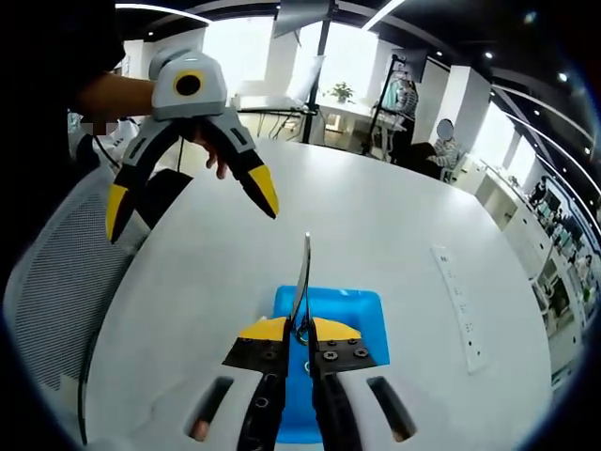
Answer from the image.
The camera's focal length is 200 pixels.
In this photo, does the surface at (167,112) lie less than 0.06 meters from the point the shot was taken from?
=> No.
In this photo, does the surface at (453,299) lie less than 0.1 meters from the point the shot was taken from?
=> No.
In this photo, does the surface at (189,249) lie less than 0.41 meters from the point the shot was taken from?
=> Yes.
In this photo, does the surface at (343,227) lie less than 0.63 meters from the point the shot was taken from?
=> Yes.
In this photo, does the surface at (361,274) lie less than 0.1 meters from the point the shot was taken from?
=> No.
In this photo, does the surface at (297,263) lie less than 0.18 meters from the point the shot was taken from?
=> No.
